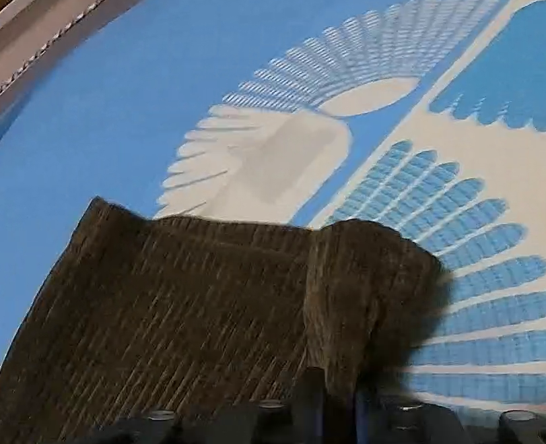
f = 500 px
Given the spot at pixel 428,426 and the spot at pixel 77,152, the farther one from the lens is the spot at pixel 77,152.
Taking depth into account, the spot at pixel 215,108 and the spot at pixel 448,62 are 161 mm apart.
Of the two, the spot at pixel 448,62 and the spot at pixel 215,108, the one nearest the camera is the spot at pixel 448,62.
The spot at pixel 34,264 lies at roughly 339 mm from the camera.
Of the spot at pixel 343,52 and the spot at pixel 479,286, the one farther from the camera is the spot at pixel 343,52.
